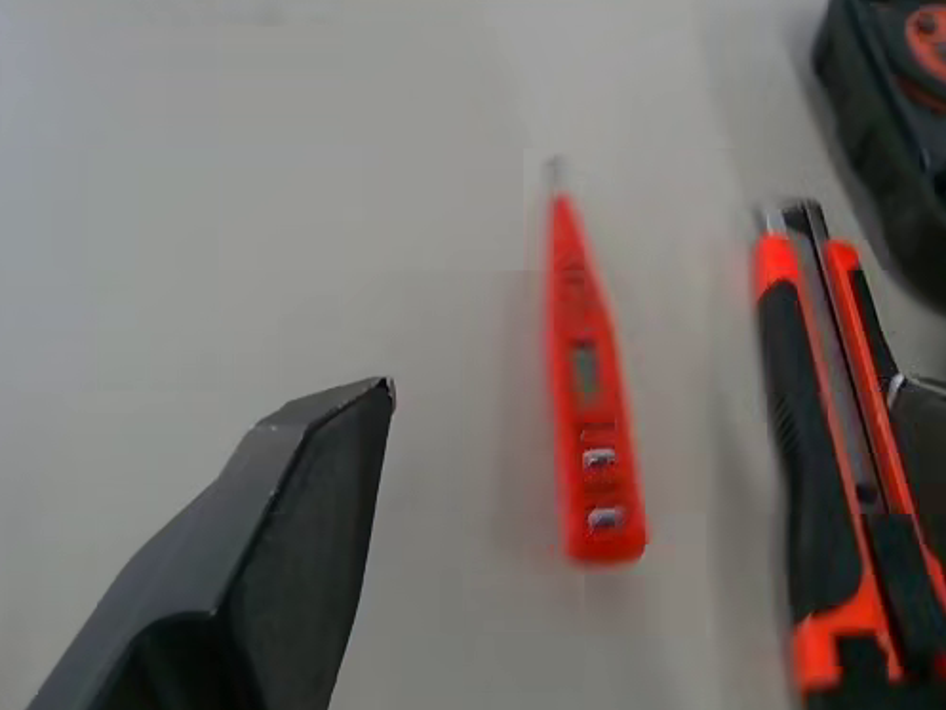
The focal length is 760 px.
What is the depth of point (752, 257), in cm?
19.1
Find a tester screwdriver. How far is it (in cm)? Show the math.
Pixel: (589, 404)
Endpoints: (549, 368), (617, 359)
Span in the image = √((617 − 549)² + (368 − 359)²) = 69 px
Real span ≈ 1.5 cm
Distance from the camera = focal length × real span ÷ span in the image = 760 × 1.5 ÷ 69 = 16.5 cm
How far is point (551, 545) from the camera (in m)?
0.146
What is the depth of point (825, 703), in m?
0.137
